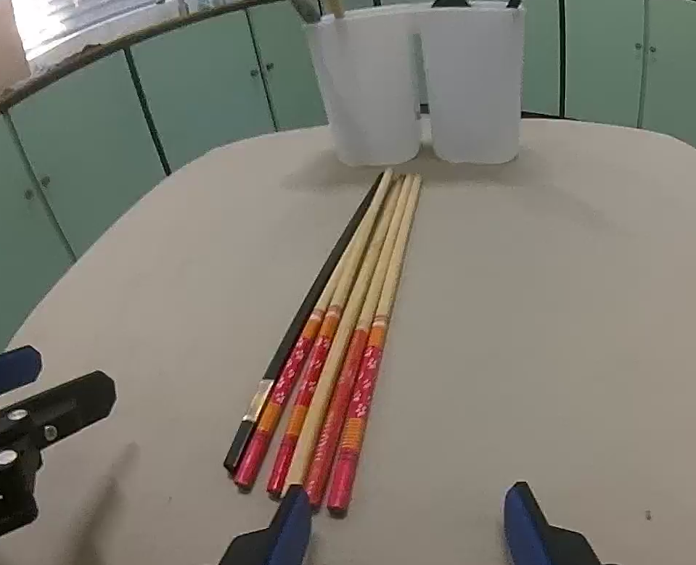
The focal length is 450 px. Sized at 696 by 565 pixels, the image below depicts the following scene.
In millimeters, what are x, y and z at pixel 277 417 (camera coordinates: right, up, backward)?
(-27, -49, -160)

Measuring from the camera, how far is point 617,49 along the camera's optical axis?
1474mm

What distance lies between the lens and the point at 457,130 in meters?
0.308

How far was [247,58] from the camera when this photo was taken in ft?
5.038

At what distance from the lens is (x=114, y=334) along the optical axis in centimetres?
23.7

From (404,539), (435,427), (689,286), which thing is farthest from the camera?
(689,286)

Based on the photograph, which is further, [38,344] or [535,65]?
[535,65]

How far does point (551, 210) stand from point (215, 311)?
7.86 inches

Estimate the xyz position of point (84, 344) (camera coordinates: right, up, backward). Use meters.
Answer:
(-0.164, -0.029, -0.239)

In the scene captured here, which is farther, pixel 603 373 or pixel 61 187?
pixel 61 187

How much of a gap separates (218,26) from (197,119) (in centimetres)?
36.6

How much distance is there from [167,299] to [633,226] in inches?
10.89

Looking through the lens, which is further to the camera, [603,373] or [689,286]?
[689,286]

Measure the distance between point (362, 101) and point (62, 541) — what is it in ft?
1.036

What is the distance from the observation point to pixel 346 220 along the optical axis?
0.277 m

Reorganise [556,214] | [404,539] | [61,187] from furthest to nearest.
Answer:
[61,187] > [556,214] > [404,539]

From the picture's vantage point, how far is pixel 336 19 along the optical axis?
10.43 inches

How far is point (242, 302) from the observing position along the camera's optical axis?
228mm

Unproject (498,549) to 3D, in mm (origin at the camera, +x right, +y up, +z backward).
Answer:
(42, -74, -104)

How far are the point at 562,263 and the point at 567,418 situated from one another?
0.095 m

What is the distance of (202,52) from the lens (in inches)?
54.96

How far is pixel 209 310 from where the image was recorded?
0.231 meters

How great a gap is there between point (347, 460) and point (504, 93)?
10.36 inches
